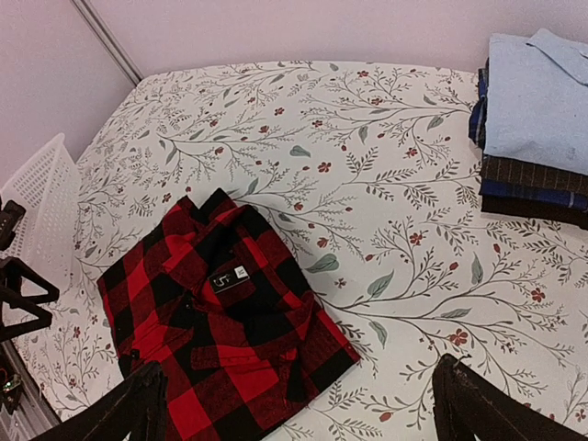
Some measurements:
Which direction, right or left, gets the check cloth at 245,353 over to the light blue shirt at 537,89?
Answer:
right
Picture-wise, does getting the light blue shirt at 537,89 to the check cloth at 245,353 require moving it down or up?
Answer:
down
